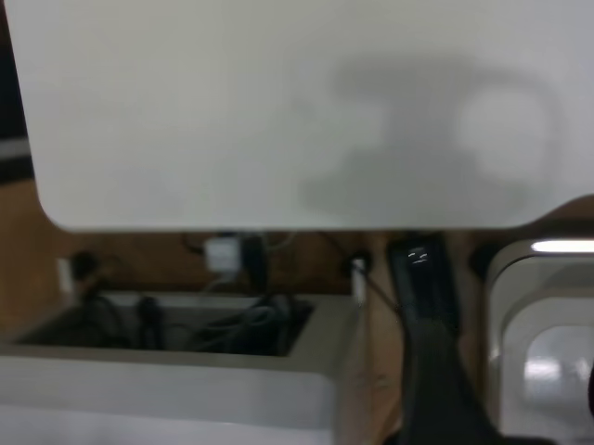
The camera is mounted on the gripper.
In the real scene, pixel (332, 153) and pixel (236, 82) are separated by 95 millimetres, point to point.
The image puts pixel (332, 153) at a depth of 445 millimetres.
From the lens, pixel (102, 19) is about 464 millimetres away.
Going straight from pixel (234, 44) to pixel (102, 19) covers 114 millimetres.
